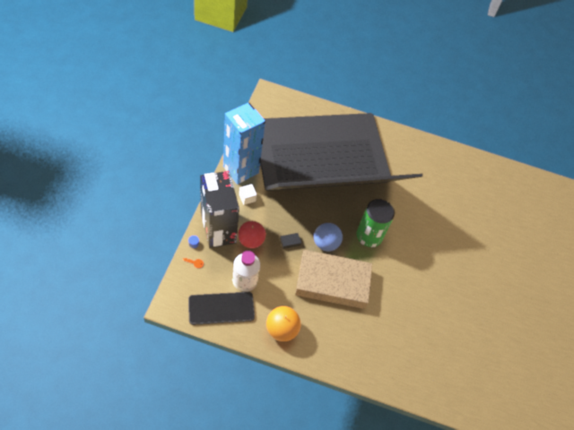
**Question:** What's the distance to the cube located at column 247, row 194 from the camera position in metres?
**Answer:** ~1.52 m

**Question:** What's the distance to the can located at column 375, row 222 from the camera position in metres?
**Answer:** ~1.42 m

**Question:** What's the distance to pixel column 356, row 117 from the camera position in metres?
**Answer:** ~1.71 m

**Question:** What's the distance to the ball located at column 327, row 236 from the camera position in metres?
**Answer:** ~1.45 m

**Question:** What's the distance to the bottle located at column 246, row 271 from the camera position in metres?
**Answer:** ~1.35 m

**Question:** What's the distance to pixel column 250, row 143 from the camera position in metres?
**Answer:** ~1.46 m

